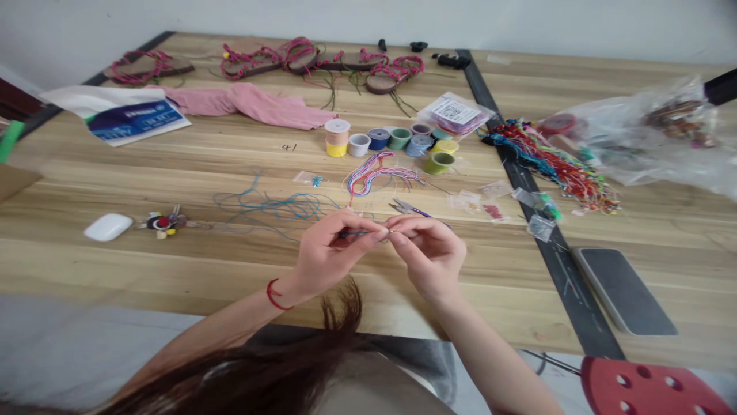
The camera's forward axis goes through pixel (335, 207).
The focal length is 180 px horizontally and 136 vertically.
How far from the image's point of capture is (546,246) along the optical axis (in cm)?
32.0

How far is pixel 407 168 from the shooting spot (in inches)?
15.53

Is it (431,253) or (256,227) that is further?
(256,227)

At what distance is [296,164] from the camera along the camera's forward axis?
15.80 inches

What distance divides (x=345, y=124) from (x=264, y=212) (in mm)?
269

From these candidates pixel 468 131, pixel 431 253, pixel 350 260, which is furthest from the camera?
pixel 468 131

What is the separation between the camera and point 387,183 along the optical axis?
37.6 cm

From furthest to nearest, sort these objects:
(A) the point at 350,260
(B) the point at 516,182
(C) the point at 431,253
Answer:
(B) the point at 516,182 > (C) the point at 431,253 > (A) the point at 350,260

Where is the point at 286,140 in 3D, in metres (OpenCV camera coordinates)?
(-0.119, -0.218, 0.437)

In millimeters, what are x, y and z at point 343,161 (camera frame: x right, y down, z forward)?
(18, -140, 404)

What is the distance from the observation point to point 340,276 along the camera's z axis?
17.0 centimetres

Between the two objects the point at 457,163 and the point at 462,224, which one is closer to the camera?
the point at 462,224

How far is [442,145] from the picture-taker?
1.258 feet

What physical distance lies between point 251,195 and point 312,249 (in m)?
0.252

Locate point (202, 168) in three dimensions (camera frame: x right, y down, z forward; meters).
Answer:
(-0.290, -0.117, 0.391)

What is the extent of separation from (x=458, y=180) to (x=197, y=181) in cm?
55.2

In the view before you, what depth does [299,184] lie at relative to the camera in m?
0.370

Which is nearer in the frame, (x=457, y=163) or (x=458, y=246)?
(x=458, y=246)

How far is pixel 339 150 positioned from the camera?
0.399 metres

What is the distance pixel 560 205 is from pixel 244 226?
623 millimetres

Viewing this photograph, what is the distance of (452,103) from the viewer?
33.3 cm

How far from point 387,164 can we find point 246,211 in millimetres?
324

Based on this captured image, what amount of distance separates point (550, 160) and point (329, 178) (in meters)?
0.497
